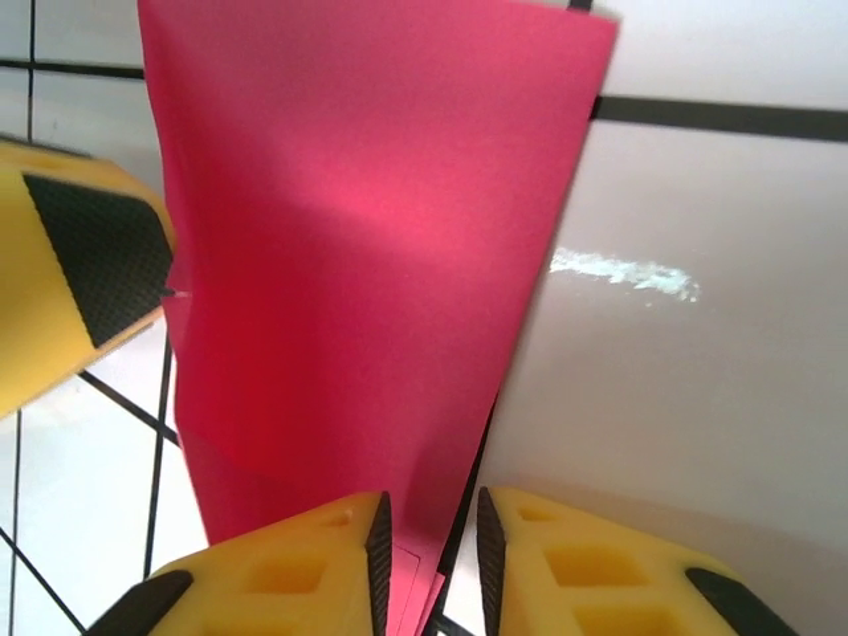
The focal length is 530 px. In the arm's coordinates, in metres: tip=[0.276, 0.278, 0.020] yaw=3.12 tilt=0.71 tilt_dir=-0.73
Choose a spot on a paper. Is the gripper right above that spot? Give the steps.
Paper: pixel (369, 155)
Spot straight below the gripper: (457, 502)
Error right in the picture ~ -0.015 m
Error up in the picture ~ 0.067 m
Picture right, in the arm's axes = (cos(yaw), sin(yaw)) = (cos(3.12), sin(3.12)) = (-1.000, 0.022)
Picture up, in the arm's axes = (-sin(yaw), cos(yaw)) = (-0.022, -1.000)
Move = error right * picture right + error up * picture up = -0.015 * (-1.000, 0.022) + 0.067 * (-0.022, -1.000) = (0.014, -0.067) m
New position = tip + move = (0.276, 0.278) + (0.014, -0.067) = (0.290, 0.211) m
Distance to move = sqrt(0.014**2 + (-0.067)**2) = 0.068 m
Lined up (within 0.02 m)? 0.068 >= 0.02, so no
